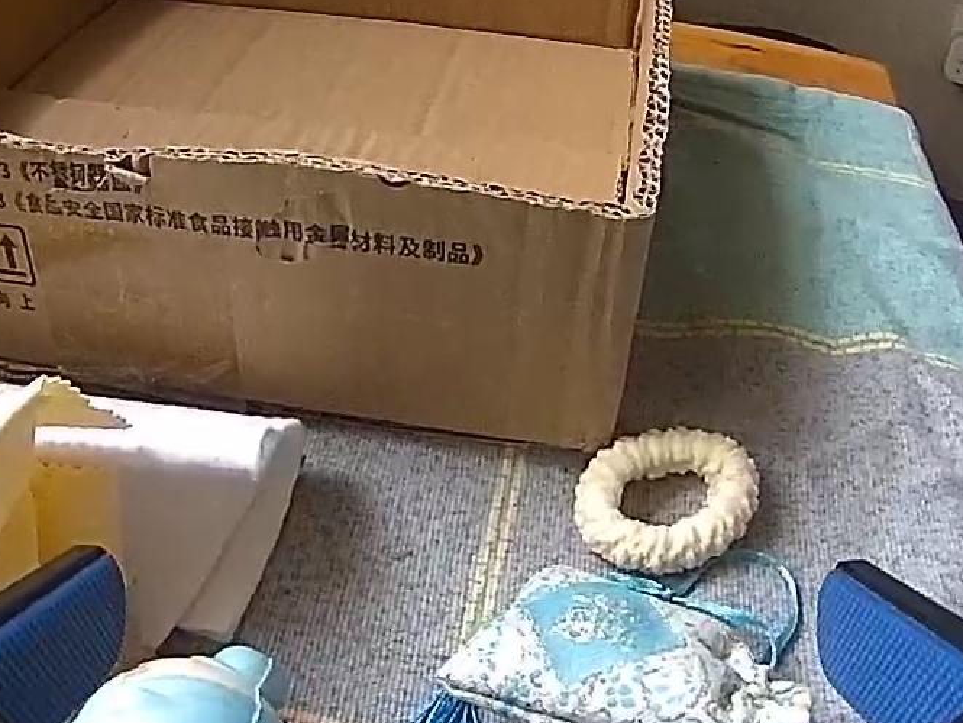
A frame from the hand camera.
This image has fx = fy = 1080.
[request] Sweeping sideways from the photo's centre, which direction gets you to the edge without ever passing the cardboard box located at (258,231), left or right?
[reply] right
[request] Would turning the camera to the right make the cream scrunchie drift toward the edge of the frame?
[reply] no
[request] If this photo were rotated 360 degrees, which side would the cream scrunchie be on, left or right?
[reply] right
